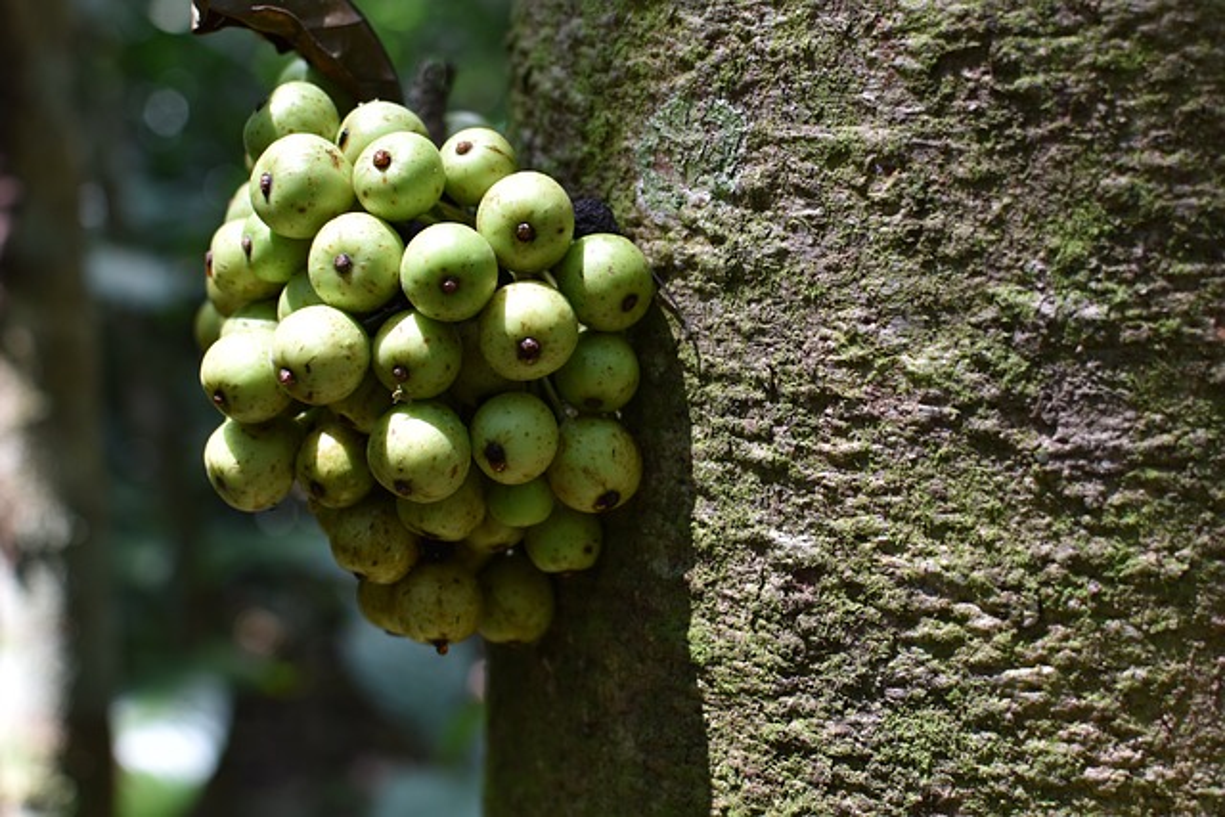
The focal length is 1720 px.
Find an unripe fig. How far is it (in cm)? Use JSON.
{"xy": [420, 450], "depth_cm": 40.8}
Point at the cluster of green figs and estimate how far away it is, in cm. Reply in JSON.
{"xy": [420, 360], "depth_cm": 41.3}
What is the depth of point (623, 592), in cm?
44.4
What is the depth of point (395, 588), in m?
0.454
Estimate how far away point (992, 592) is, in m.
0.392
